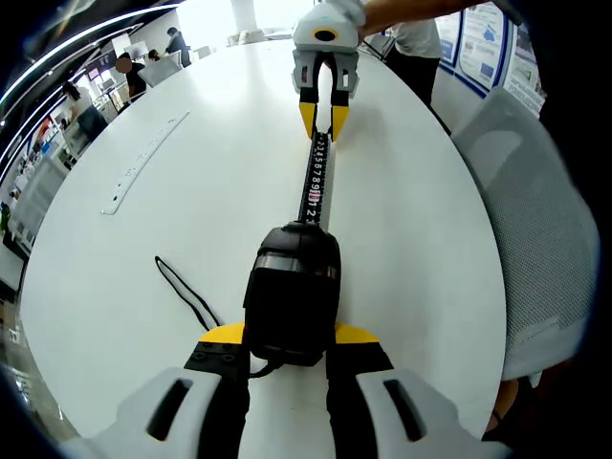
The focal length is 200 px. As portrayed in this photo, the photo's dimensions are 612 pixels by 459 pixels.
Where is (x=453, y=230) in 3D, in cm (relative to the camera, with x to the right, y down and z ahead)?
(18.6, -0.2, 18.7)

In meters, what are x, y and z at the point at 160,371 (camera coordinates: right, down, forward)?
(-0.131, 0.132, 0.123)

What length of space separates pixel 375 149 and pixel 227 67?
77.5cm

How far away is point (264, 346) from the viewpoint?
0.09 metres

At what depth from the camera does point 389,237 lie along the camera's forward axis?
0.19 metres

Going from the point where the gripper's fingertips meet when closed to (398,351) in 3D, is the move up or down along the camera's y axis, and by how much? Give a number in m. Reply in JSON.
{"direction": "down", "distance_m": 0.042}

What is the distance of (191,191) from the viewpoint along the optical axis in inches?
8.91

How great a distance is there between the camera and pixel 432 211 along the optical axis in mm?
201

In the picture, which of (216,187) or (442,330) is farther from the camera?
(216,187)

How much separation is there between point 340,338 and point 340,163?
8.24 inches

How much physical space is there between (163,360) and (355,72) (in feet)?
1.25

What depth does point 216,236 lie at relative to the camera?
193 mm

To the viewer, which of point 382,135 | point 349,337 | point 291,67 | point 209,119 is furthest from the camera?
point 291,67

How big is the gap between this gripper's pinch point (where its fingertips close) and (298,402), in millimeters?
75

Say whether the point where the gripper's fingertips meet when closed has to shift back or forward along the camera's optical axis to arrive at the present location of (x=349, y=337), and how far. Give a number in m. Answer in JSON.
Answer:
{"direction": "back", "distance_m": 0.026}

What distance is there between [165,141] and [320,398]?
1.492 ft

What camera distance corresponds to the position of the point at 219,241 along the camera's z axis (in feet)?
0.62

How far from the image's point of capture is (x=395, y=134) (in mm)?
278

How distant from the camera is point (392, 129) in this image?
28.5 centimetres

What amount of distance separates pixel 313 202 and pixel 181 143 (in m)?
0.27

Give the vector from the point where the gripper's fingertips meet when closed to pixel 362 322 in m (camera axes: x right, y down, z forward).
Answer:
(0.051, 0.016, 0.034)

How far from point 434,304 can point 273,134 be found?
0.30m

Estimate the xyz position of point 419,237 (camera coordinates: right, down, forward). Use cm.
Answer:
(12.9, 0.5, 18.5)

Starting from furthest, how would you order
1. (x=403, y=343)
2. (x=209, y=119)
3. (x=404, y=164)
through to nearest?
(x=209, y=119), (x=404, y=164), (x=403, y=343)

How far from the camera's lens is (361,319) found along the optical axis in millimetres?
150

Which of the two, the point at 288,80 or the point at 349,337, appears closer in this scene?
the point at 349,337

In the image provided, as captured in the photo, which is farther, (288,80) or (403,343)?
(288,80)
